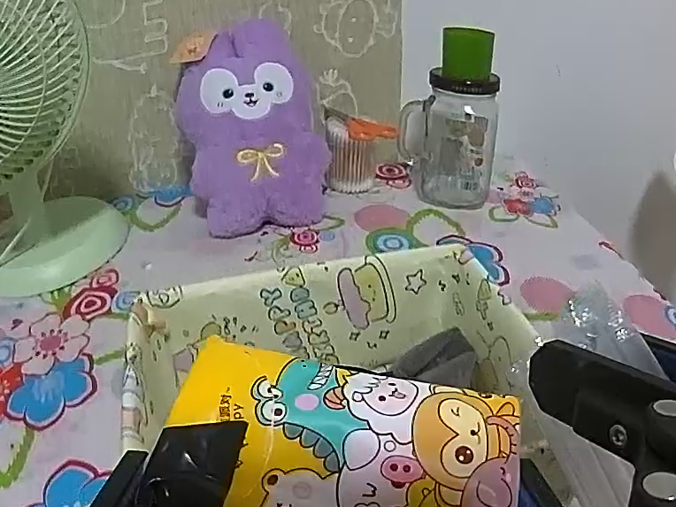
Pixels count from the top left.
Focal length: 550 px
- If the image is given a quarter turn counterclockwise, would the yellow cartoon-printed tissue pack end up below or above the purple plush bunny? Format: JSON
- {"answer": "above"}
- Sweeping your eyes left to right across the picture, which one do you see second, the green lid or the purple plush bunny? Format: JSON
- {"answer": "the green lid"}
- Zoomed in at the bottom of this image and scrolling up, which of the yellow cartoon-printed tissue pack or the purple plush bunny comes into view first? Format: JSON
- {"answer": "the yellow cartoon-printed tissue pack"}
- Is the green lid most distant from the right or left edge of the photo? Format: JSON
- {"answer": "left"}
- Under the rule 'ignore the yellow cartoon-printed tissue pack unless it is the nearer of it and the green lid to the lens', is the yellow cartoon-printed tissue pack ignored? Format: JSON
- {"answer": "no"}
